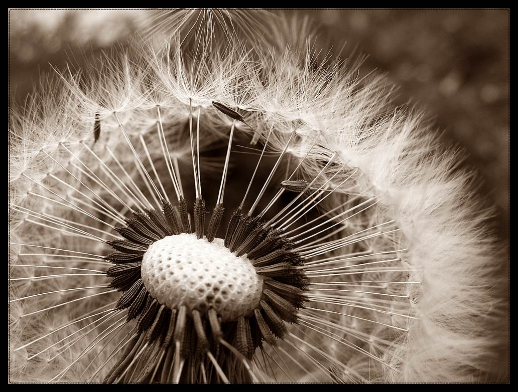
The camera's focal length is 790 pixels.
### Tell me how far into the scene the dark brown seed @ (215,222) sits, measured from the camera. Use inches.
2.7 inches

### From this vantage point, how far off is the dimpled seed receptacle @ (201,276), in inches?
2.5 inches

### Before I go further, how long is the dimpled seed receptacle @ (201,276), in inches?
0.4 inches

